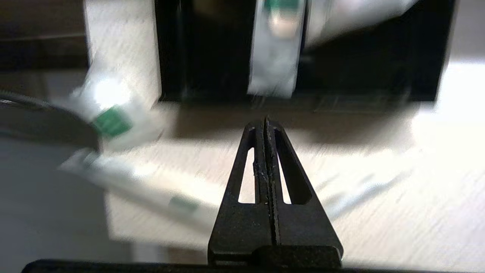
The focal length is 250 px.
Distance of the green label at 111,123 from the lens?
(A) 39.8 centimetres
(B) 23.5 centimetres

B

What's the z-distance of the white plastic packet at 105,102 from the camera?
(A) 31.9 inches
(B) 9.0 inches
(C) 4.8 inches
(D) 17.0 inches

B

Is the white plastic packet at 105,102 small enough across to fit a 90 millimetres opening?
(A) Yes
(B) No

A

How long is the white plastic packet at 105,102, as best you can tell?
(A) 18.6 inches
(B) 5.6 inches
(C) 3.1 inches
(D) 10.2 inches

C

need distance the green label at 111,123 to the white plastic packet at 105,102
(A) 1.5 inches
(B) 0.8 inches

B

